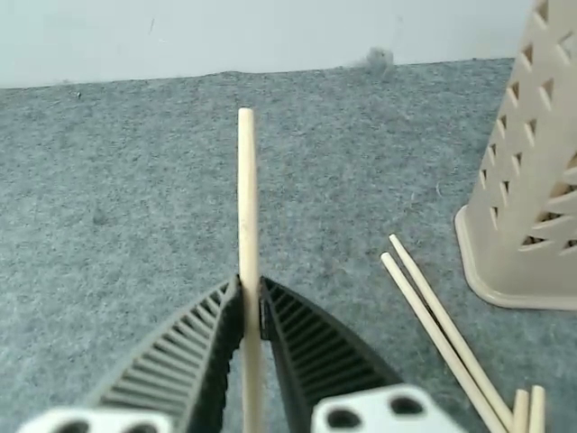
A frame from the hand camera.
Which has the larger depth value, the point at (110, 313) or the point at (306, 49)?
The point at (306, 49).
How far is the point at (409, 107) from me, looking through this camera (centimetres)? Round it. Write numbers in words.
Thirty-four centimetres.
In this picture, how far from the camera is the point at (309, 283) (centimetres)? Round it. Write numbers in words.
Twenty-three centimetres.
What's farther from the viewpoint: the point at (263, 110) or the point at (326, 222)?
The point at (263, 110).
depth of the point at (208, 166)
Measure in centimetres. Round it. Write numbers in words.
Thirty-one centimetres.
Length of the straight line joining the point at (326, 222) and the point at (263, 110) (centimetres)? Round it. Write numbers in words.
Fourteen centimetres.
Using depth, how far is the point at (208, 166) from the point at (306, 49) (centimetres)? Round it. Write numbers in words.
Sixteen centimetres.
